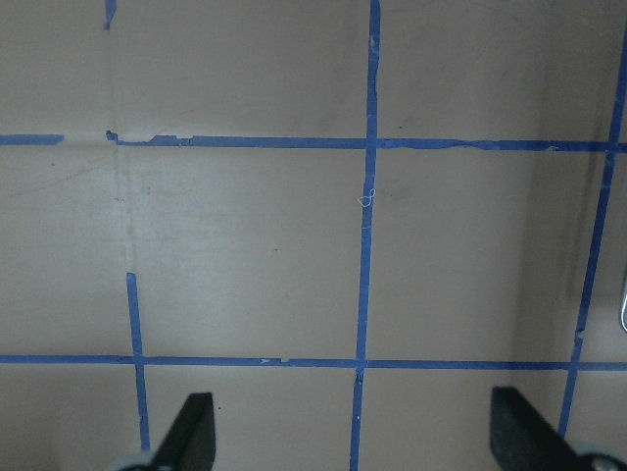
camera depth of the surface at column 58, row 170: 0.455m
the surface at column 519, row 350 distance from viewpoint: 0.502m
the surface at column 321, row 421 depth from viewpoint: 0.526m
